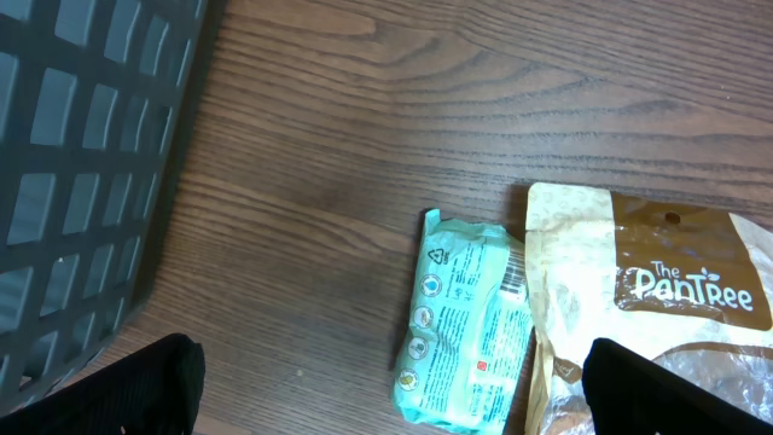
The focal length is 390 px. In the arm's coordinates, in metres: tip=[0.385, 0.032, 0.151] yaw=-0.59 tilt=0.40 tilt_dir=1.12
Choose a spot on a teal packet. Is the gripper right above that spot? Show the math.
Teal packet: pixel (463, 352)
Spot straight below the gripper: (400, 257)
Error right in the image ≈ 0.037 m
Error up in the image ≈ -0.050 m
Image right, in the arm's axes = (cos(yaw), sin(yaw)) = (cos(-0.59), sin(-0.59)) = (0.831, -0.556)
Image up, in the arm's axes = (-sin(yaw), cos(yaw)) = (0.556, 0.831)
Move = error right * image right + error up * image up = 0.037 * (0.831, -0.556) + (-0.050) * (0.556, 0.831) = (0.003, -0.062) m
Goal = tip + move = (0.385, 0.032) + (0.003, -0.062) = (0.388, -0.030) m
Distance to move = sqrt(0.003^2 + (-0.062)^2) = 0.062 m
Lined up (within 0.02 m)? 0.062 >= 0.02, so no
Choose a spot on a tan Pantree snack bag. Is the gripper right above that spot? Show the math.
Tan Pantree snack bag: pixel (650, 278)
Spot straight below the gripper: (400, 257)
Error right in the image ≈ 0.124 m
Error up in the image ≈ 0.000 m
Image right, in the arm's axes = (cos(yaw), sin(yaw)) = (cos(-0.59), sin(-0.59)) = (0.831, -0.556)
Image up, in the arm's axes = (-sin(yaw), cos(yaw)) = (0.556, 0.831)
Move = error right * image right + error up * image up = 0.124 * (0.831, -0.556) + 0.000 * (0.556, 0.831) = (0.103, -0.069) m
Goal = tip + move = (0.385, 0.032) + (0.103, -0.069) = (0.488, -0.037) m
Distance to move = sqrt(0.103^2 + (-0.069)^2) = 0.124 m
Lined up (within 0.02 m)? 0.124 >= 0.02, so no
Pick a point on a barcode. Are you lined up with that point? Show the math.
Barcode: pixel (513, 282)
Spot straight below the gripper: (400, 257)
Error right in the image ≈ 0.066 m
Error up in the image ≈ -0.010 m
Image right, in the arm's axes = (cos(yaw), sin(yaw)) = (cos(-0.59), sin(-0.59)) = (0.831, -0.556)
Image up, in the arm's axes = (-sin(yaw), cos(yaw)) = (0.556, 0.831)
Move = error right * image right + error up * image up = 0.066 * (0.831, -0.556) + (-0.010) * (0.556, 0.831) = (0.049, -0.045) m
Goal = tip + move = (0.385, 0.032) + (0.049, -0.045) = (0.434, -0.013) m
Distance to move = sqrt(0.049^2 + (-0.045)^2) = 0.067 m
Lined up (within 0.02 m)? 0.067 >= 0.02, so no
